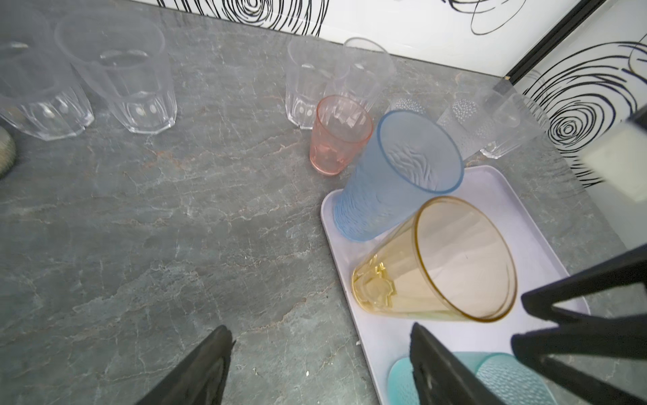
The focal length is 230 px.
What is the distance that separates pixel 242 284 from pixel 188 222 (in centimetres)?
8.9

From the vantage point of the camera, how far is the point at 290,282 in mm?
255

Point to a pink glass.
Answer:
[338,135]

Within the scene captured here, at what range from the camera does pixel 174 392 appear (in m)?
0.061

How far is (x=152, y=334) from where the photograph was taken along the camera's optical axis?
20.4 centimetres

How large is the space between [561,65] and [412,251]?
830 mm

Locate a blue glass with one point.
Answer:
(403, 176)

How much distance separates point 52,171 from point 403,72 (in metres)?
0.599

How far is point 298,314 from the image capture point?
244mm

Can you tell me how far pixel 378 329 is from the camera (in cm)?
25.9

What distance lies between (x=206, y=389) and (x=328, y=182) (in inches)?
10.72

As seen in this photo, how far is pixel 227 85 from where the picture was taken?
353 millimetres

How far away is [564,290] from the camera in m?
0.156

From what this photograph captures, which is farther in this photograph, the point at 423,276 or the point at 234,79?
the point at 234,79

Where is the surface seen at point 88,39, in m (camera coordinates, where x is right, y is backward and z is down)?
(-0.236, -0.230, -0.158)

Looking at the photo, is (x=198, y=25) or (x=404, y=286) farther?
(x=198, y=25)

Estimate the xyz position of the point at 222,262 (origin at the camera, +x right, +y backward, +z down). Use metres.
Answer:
(-0.107, -0.245, 0.057)

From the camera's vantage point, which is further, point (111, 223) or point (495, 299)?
point (111, 223)

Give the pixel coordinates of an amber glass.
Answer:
(437, 262)

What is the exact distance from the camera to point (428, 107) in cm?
48.5
